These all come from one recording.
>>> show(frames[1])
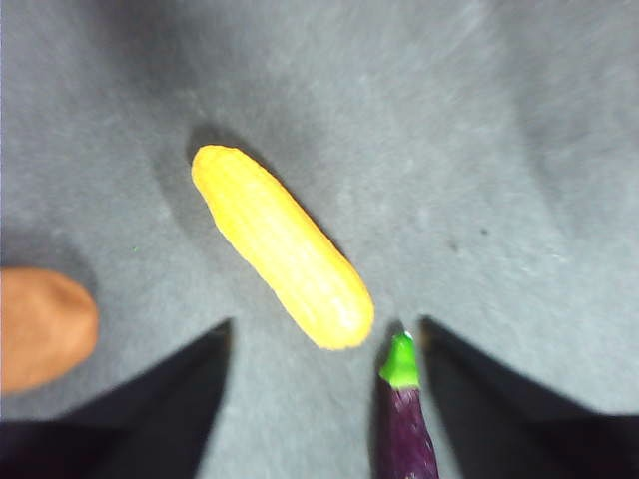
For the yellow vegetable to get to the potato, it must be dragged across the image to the left.
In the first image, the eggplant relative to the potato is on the right.
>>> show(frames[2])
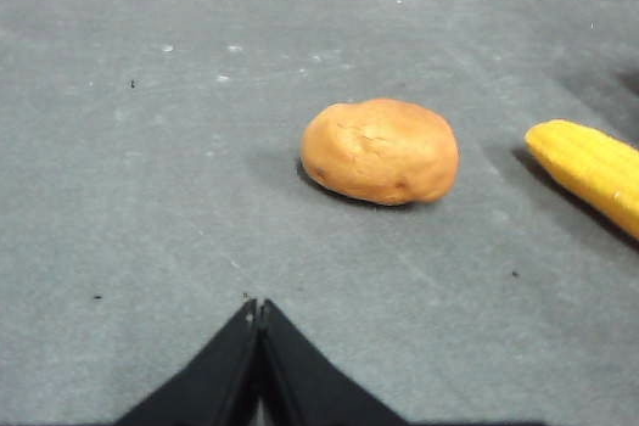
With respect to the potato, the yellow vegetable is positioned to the right in the frame.
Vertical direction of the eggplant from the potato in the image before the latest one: down
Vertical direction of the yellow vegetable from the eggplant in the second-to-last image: up
